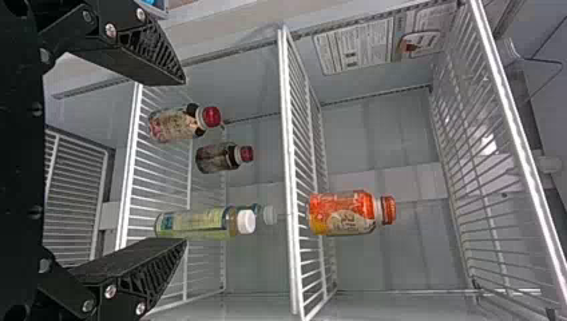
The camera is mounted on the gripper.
Depth comparison of point x=452, y=153 and point x=268, y=118: the farther is point x=268, y=118.
Along the camera's viewing axis, point x=252, y=166 is 81.3 centimetres out.
The camera sees point x=542, y=126 at a depth of 60.9 centimetres.
Relative to the camera, point x=72, y=193 sits at a depth of 84.2 centimetres.
From the camera's viewpoint, the closer of point x=400, y=67 and point x=508, y=129 is point x=508, y=129.
A straight line from point x=252, y=166 to point x=542, y=126 would be 67.6 centimetres long.
distance from point x=508, y=129 to point x=452, y=153 is roughly 28.2 centimetres
